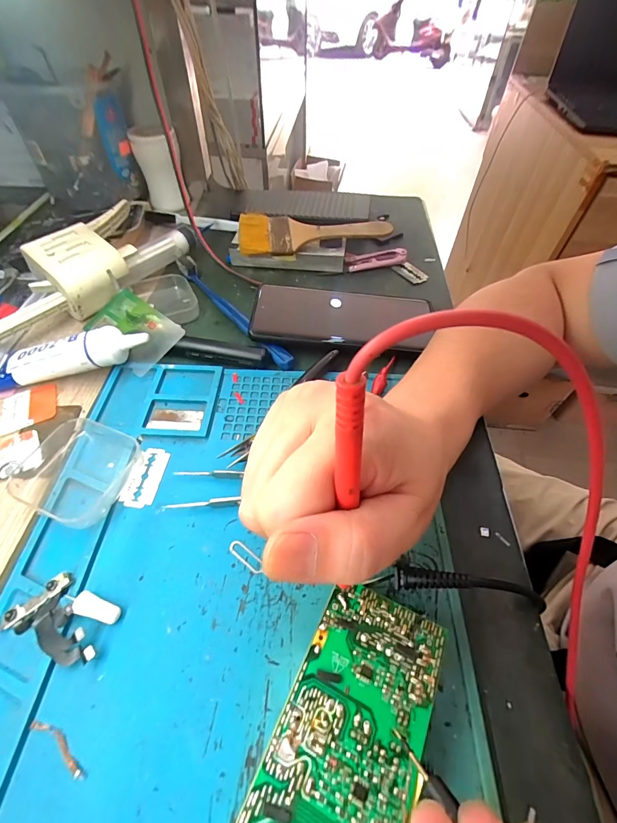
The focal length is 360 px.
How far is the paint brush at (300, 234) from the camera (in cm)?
38.6
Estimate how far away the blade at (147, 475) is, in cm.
24.1
